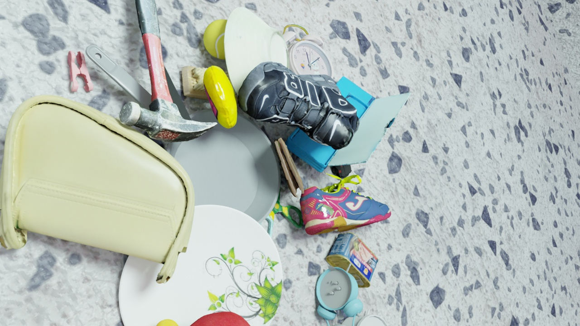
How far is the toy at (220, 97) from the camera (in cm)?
61.7
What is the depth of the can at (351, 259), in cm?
79.9
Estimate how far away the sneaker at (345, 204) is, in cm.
78.4
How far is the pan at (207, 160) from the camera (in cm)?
63.0
